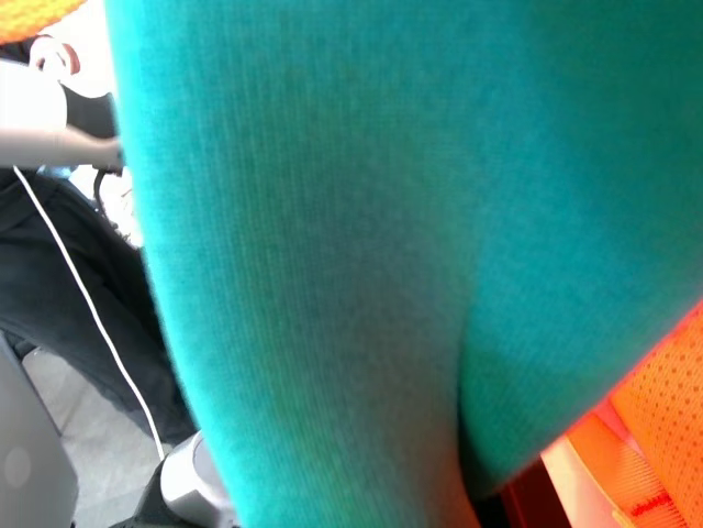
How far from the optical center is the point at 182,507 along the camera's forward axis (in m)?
0.325

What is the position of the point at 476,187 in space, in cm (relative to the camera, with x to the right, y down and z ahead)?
(1.5, -0.9, 5.1)

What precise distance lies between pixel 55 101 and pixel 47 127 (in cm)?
2.0

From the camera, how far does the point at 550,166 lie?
1.99 inches

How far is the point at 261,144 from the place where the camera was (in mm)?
45

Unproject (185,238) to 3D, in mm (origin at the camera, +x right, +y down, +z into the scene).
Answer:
(-18, -3, 48)

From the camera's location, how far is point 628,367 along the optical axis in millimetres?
59

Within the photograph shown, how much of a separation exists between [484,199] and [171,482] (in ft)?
1.194

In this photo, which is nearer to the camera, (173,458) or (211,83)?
(211,83)

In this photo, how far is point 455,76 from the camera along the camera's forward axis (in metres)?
0.047

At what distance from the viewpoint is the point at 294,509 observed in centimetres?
5.4

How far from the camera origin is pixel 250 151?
0.149 ft

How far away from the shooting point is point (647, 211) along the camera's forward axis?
0.052 m

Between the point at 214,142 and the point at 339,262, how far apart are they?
19mm

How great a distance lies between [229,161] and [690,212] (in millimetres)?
55

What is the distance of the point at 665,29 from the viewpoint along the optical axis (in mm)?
46

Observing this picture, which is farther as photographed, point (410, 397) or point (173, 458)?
point (173, 458)

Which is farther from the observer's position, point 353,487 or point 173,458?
point 173,458

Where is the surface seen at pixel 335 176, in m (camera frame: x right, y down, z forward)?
(-0.001, -0.009, 0.047)

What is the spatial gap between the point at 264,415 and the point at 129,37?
0.145ft

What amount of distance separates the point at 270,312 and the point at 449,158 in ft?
0.089
